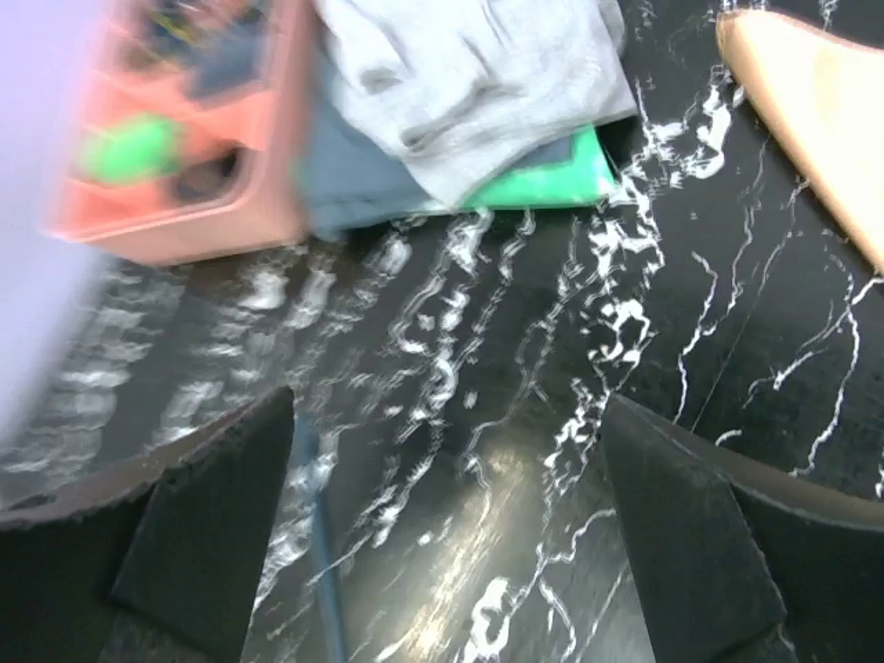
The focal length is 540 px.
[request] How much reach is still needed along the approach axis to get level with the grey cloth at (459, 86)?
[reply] 11.6 in in the pointing direction.
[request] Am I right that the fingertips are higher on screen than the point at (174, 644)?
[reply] Yes.
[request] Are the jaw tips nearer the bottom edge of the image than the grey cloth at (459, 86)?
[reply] Yes.
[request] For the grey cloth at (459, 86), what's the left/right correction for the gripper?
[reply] My estimate is 0.4 in to the right.
